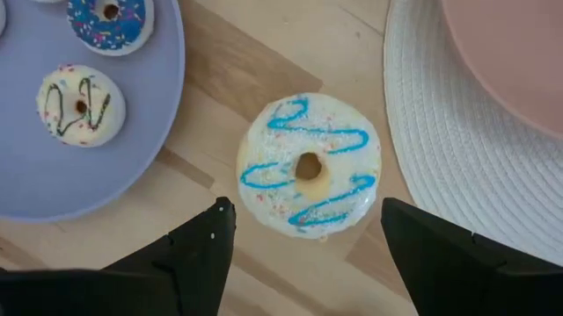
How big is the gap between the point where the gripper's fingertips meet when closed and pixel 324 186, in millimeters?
48

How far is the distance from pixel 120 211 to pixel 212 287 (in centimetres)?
14.7

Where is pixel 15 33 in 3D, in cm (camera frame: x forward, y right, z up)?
(17.9, -16.8, 8.0)

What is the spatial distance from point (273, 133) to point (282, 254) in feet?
0.282

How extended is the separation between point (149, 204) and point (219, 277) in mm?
128

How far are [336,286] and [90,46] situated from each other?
215 millimetres

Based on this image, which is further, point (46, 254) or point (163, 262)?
point (46, 254)

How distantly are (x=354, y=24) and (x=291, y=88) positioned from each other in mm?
54

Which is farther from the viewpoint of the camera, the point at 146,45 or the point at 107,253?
the point at 107,253

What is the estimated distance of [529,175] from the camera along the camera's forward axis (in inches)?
6.82

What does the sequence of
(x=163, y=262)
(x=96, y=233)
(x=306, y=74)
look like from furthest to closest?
1. (x=96, y=233)
2. (x=306, y=74)
3. (x=163, y=262)

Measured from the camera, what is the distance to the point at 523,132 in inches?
6.73

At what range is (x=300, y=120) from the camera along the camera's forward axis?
0.495 feet

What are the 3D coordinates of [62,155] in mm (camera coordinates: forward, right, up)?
(186, -145, 3)

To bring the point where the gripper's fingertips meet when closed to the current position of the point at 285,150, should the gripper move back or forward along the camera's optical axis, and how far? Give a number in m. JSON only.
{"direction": "forward", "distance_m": 0.045}

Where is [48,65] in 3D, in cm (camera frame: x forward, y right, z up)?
(18.1, -14.9, 6.1)

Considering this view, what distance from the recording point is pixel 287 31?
177 millimetres

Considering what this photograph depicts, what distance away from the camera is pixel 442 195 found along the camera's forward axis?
0.584 feet

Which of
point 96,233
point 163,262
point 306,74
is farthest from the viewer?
point 96,233

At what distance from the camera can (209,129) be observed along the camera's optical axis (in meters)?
0.186

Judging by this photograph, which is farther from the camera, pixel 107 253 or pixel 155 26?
pixel 107 253

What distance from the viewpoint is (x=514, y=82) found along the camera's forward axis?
157mm

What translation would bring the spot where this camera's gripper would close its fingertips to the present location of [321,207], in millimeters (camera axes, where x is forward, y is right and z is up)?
(46, 11, -7)

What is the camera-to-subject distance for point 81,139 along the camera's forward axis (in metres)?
0.168

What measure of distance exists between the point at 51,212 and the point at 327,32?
0.661ft

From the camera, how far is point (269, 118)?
0.154 m

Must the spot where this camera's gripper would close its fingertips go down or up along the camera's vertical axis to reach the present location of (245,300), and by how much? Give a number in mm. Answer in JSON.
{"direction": "down", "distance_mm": 79}
